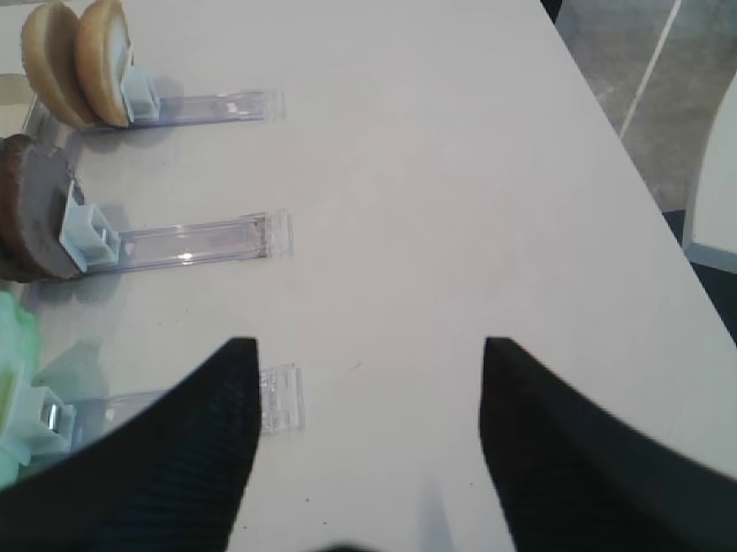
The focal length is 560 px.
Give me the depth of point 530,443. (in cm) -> Maybe 9 cm.
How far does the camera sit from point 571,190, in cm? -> It's roughly 42 cm from the lens.
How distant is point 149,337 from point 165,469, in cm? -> Somewhere around 28 cm.
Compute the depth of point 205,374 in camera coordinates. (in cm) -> Roughly 10 cm from the viewpoint.
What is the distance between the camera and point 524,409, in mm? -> It's roughly 96 mm from the lens.
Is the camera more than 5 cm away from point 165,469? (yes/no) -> Yes.
